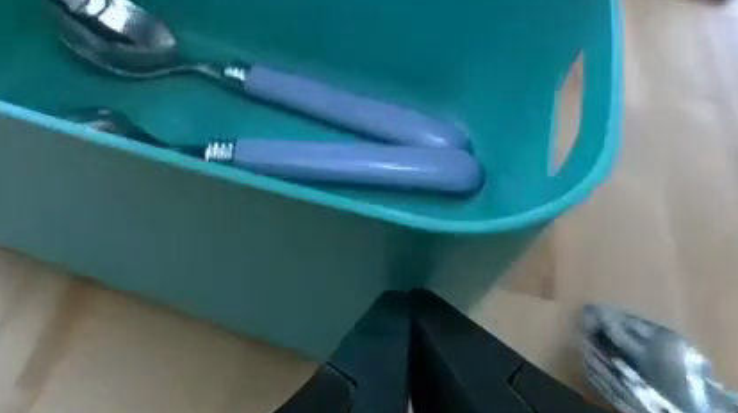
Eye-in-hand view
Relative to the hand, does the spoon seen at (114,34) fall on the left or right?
left
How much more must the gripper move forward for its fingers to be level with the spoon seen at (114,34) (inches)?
4.8 inches
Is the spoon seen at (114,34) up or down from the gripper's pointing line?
up
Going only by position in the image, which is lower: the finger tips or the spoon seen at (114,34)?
the finger tips
